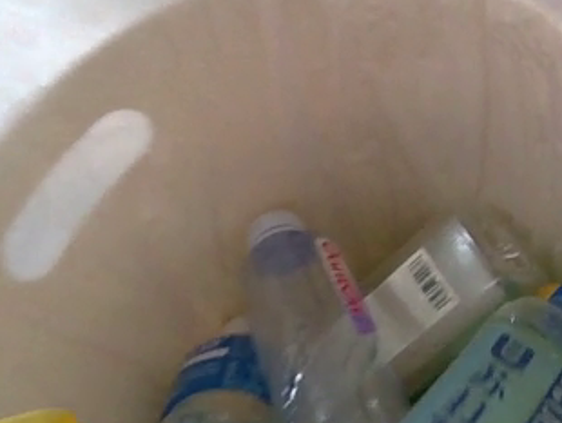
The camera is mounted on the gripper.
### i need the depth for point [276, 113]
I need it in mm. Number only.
347

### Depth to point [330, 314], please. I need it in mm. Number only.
348

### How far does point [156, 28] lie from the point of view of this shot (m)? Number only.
0.309

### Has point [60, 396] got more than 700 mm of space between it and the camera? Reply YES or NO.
NO

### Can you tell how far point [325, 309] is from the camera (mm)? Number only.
352

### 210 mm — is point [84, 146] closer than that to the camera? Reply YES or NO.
NO

